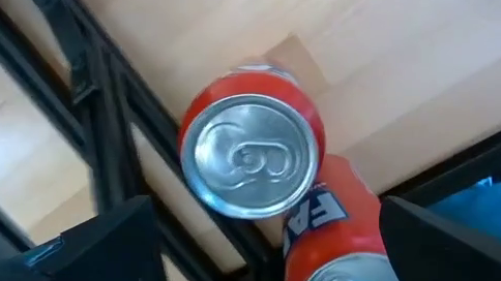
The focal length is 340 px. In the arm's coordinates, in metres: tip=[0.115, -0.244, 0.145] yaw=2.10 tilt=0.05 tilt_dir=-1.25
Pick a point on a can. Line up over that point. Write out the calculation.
Can: at (253, 132)
Going straight down, the gripper lands at: (252, 175)
Gap right in the image ≈ 0.000 m
Gap up in the image ≈ 0.017 m
Image right, in the arm's axes = (cos(yaw), sin(yaw)) = (cos(2.10), sin(2.10)) = (-0.505, 0.863)
Image up, in the arm's axes = (-sin(yaw), cos(yaw)) = (-0.863, -0.505)
Move = gap right * image right + gap up * image up = 0.000 * (-0.505, 0.863) + 0.017 * (-0.863, -0.505) = (-0.015, -0.009) m
New position = tip + move = (0.115, -0.244) + (-0.015, -0.009) = (0.100, -0.253) m
Distance to move = sqrt((-0.015)^2 + (-0.009)^2) = 0.017 m
Already lined up (within 0.02 m)? 0.017 < 0.02, so yes
